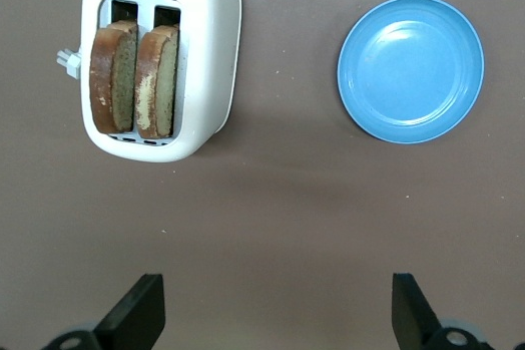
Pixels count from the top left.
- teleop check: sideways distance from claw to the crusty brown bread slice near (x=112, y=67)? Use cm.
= 15.6 left
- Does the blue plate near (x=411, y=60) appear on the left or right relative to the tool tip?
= right
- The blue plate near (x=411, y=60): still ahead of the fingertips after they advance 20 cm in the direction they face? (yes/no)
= yes
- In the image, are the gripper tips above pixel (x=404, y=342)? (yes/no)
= yes
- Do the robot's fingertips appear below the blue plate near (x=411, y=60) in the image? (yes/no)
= yes
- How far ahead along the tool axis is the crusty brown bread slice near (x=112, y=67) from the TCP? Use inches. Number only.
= 7.1
